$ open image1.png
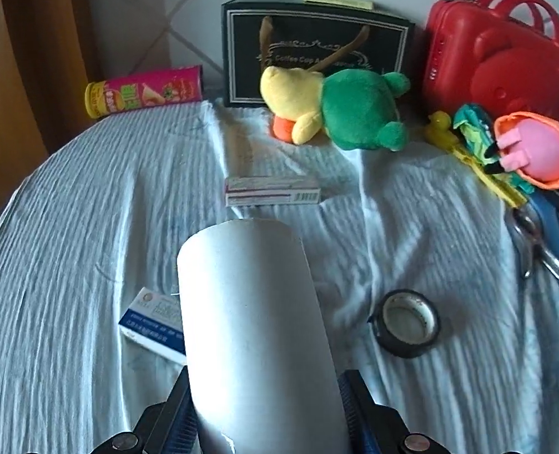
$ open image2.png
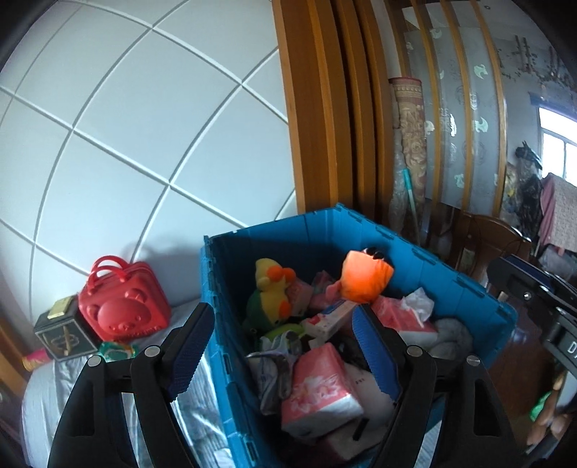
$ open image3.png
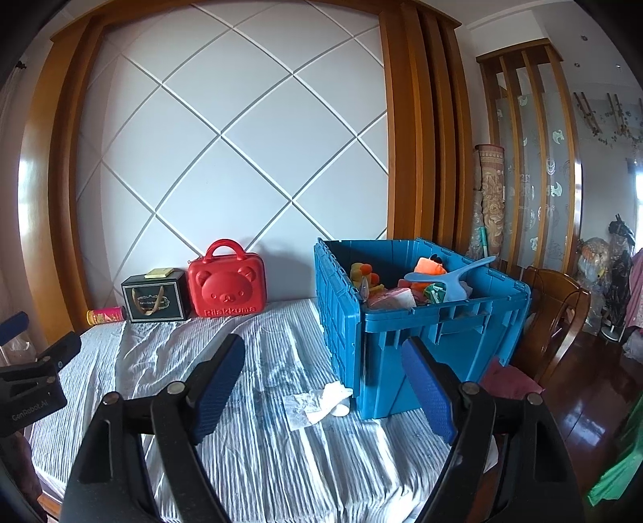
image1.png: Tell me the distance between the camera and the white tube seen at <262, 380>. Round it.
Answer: Estimated at 3 in.
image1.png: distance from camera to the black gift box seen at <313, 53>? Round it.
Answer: The camera is 18 in from the black gift box seen at <313, 53>.
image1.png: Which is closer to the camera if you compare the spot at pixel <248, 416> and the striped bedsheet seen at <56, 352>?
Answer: Pretty sure it's the spot at pixel <248, 416>.
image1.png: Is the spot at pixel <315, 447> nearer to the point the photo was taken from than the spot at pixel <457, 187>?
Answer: yes
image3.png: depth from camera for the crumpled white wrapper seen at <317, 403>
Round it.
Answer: Roughly 20 in from the viewpoint.
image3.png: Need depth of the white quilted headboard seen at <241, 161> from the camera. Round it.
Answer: About 34 in from the camera.
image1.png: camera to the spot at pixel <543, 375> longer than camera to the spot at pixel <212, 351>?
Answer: yes
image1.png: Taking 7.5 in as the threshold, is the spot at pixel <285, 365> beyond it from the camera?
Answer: no
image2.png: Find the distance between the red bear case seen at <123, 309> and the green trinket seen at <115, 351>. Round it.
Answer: Roughly 6 in in a straight line.
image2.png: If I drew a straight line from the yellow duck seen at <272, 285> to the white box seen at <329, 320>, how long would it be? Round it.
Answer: Best guess: 8 in.
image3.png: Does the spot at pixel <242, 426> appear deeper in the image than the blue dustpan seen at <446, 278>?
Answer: no
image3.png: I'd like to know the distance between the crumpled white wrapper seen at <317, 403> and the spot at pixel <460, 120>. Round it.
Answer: Close to 52 in.
